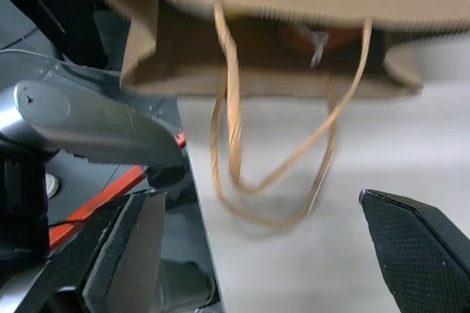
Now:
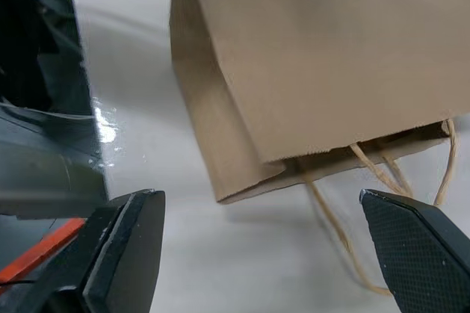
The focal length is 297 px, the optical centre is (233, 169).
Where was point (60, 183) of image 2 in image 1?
[125, 130]
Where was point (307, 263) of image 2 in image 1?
hidden
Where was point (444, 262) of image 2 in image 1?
on the gripper
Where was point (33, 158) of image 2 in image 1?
[102, 106]
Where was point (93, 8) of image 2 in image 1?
out of view
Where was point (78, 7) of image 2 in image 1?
out of view
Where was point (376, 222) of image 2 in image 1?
on the gripper
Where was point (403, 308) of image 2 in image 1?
on the gripper
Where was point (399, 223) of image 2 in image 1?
on the gripper
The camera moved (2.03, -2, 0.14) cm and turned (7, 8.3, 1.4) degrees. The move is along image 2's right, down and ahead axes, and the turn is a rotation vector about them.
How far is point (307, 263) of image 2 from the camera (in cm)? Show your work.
In image 1: hidden, so can't triangulate
Estimated depth: about 17.3 cm
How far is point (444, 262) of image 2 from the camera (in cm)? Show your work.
In image 1: it moves with the camera, so can't triangulate
Estimated depth: about 6.4 cm
